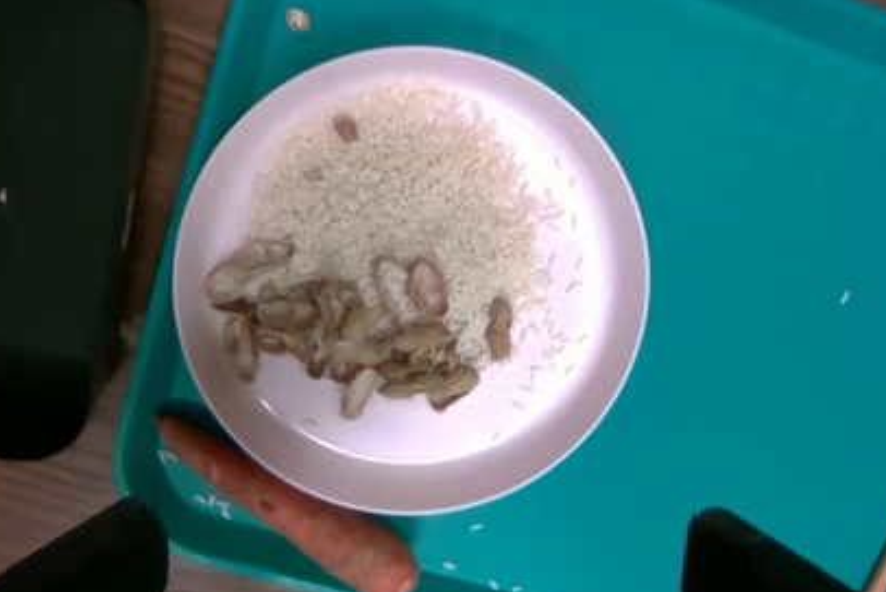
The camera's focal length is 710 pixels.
Query: Which direction, right or left, gets the teal tray at <849, 154> over to the white plate at <409, 459>?
Result: left
Query: Image-space vertical direction needed to move the white plate at <409, 459> onto the teal tray at <849, 154>: up or down?
Result: up
